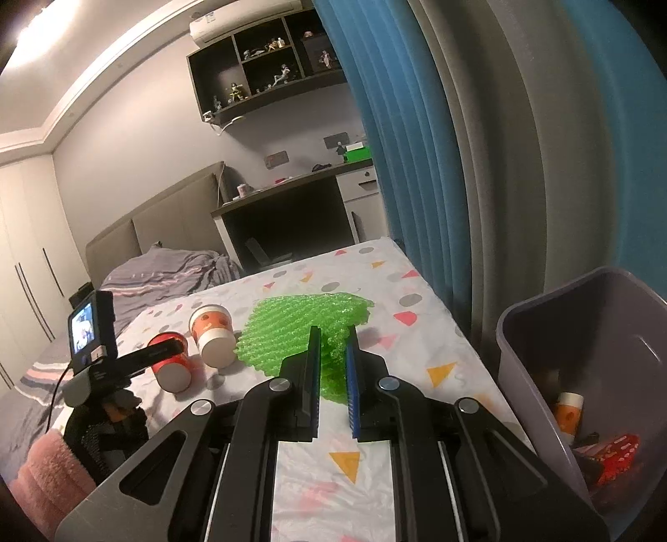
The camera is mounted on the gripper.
Looking at this photo, is the surface at (474, 129) or the surface at (225, 160) farther from where the picture was taken?
Answer: I think the surface at (225, 160).
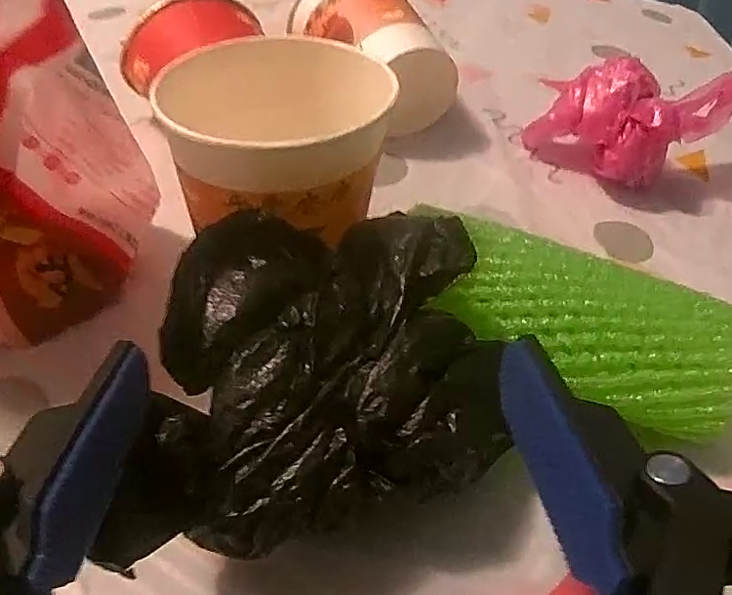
Looking at this photo, is the surface at (320, 22) or the surface at (301, 158) farther from where the picture was taken?
Answer: I think the surface at (320, 22).
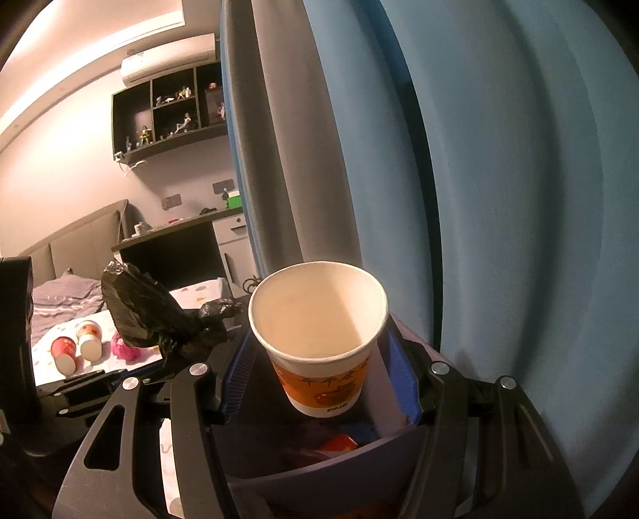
Looking at this photo, is the surface at (280, 107) or the surface at (383, 107) farther from where the picture was taken?
Answer: I think the surface at (280, 107).
